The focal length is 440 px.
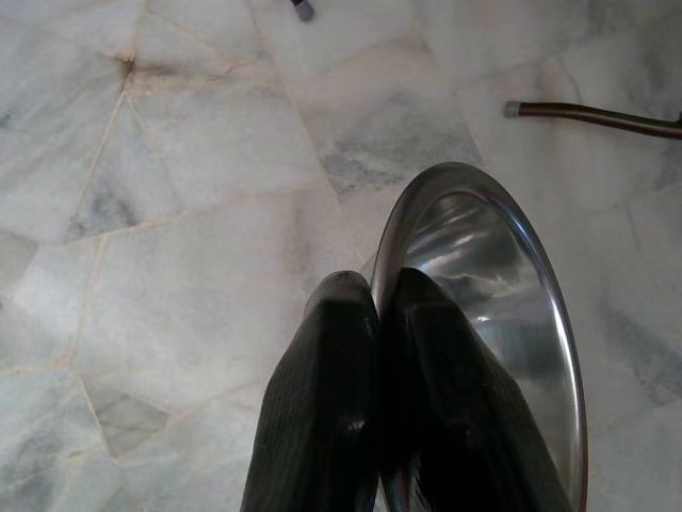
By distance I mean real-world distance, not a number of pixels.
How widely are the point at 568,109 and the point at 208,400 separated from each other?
748 millimetres

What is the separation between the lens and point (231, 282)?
2.254 ft

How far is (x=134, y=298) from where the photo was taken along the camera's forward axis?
675mm

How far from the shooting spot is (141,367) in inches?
26.08

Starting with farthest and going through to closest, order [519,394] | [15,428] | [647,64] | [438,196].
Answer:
[647,64], [15,428], [438,196], [519,394]

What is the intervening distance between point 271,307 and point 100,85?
0.473 meters

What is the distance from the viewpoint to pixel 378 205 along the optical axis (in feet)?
2.356

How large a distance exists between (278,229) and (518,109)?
484mm

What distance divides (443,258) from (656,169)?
855 mm

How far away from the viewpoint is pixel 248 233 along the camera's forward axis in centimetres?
69.9

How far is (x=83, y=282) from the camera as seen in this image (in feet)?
2.212

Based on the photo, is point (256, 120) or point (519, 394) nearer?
point (519, 394)

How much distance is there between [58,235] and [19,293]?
0.347 feet

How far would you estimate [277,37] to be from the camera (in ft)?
2.492

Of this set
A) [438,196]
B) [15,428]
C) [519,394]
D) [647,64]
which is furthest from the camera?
[647,64]

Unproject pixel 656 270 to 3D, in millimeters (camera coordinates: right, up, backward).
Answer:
(579, -28, -788)

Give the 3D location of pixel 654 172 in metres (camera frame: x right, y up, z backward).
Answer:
(0.582, 0.155, -0.797)

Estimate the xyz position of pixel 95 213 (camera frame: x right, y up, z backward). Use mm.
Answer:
(-398, 67, -688)

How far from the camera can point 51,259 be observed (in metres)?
0.676

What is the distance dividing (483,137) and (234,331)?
0.544m

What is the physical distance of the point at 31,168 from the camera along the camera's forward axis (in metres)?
0.693

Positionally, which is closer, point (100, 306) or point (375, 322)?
point (375, 322)
